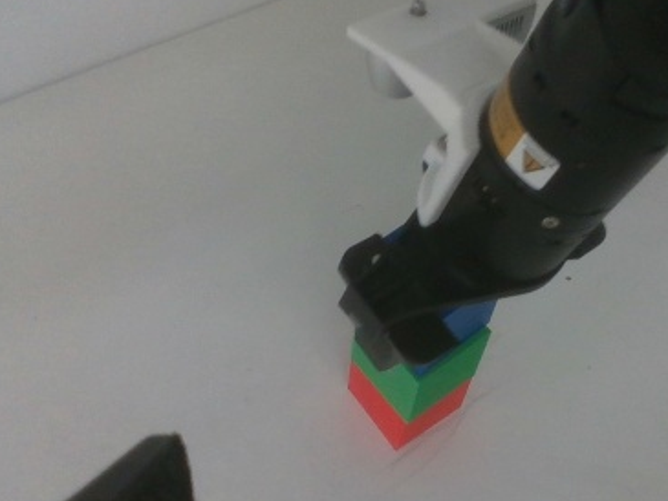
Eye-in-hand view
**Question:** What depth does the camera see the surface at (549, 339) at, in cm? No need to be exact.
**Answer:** The depth is 55 cm.

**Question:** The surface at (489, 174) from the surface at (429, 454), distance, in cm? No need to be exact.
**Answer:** 26 cm

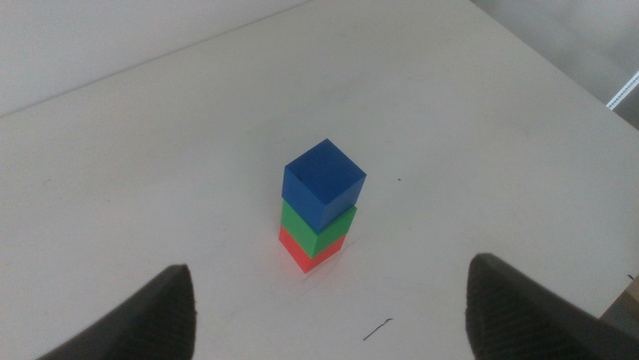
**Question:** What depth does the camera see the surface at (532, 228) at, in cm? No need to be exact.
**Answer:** The depth is 56 cm.

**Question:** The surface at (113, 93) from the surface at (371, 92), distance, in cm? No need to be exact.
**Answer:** 37 cm

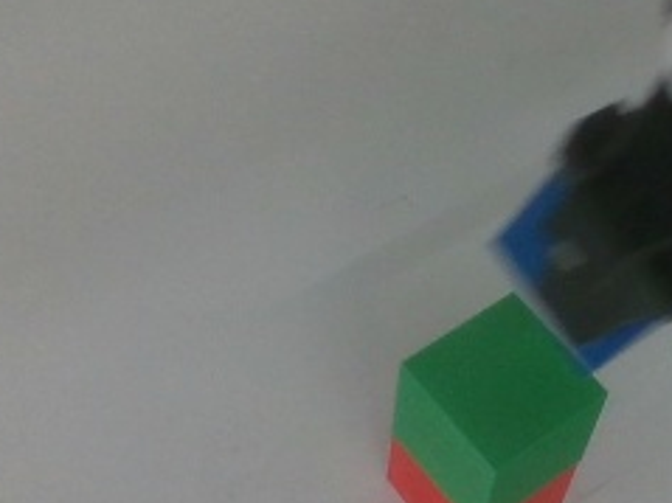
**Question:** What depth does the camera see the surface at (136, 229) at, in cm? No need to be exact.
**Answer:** The depth is 60 cm.

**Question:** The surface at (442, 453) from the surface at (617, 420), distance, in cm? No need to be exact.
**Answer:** 14 cm

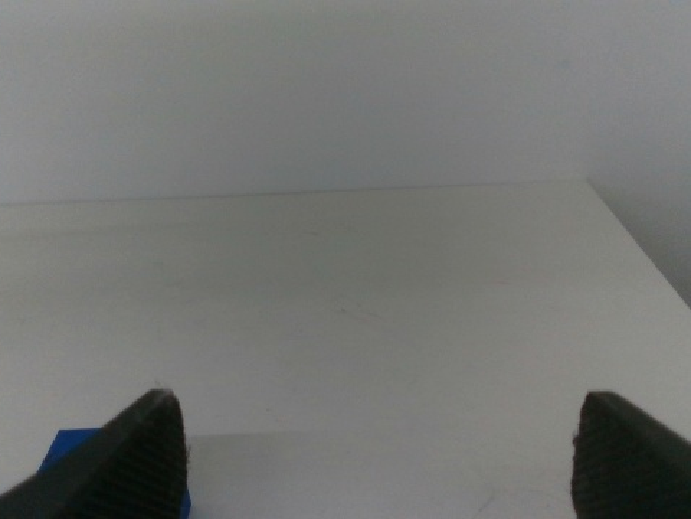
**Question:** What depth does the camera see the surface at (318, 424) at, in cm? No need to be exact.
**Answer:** The depth is 37 cm.

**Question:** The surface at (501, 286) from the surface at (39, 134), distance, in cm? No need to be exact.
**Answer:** 46 cm

